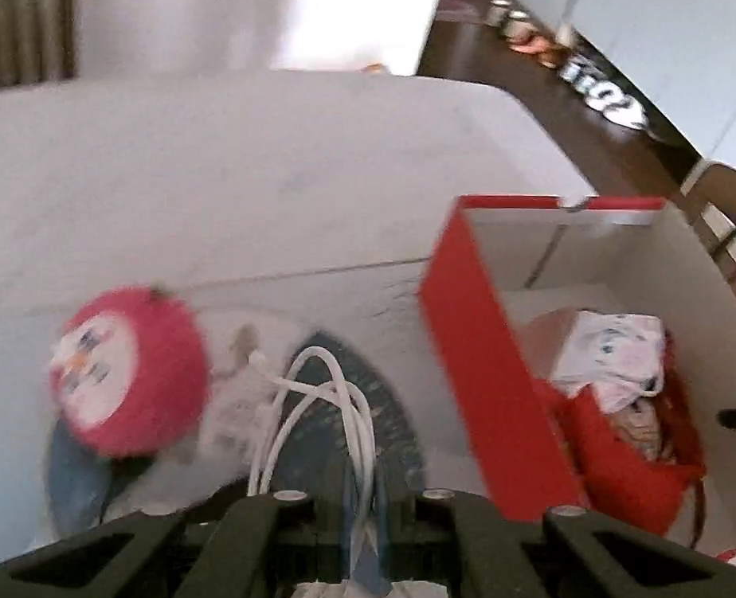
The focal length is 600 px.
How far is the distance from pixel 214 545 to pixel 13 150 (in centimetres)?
54.6

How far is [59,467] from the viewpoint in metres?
0.33

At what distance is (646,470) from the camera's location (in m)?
0.32

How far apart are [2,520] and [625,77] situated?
8.962ft

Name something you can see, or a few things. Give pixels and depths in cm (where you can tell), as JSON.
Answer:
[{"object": "white cable", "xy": [362, 442]}, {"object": "pink plush", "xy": [129, 371], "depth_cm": 30.8}]

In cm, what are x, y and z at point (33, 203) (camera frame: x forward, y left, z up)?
(45.7, 29.0, 8.6)

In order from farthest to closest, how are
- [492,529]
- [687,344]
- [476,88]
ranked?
[476,88]
[687,344]
[492,529]

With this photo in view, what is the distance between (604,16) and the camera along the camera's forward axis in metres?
2.31

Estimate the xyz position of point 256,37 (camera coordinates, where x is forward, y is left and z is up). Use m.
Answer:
(1.303, 0.263, 0.623)

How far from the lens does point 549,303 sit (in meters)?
0.51

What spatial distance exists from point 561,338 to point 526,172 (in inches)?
10.39

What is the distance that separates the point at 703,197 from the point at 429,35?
2008 millimetres

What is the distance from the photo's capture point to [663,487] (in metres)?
0.31

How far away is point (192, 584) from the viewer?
0.230 feet

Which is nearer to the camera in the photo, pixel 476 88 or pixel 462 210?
pixel 462 210

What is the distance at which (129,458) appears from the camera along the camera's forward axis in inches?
13.73

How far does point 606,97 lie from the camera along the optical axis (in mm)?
2366

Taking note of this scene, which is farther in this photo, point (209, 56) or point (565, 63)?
point (565, 63)
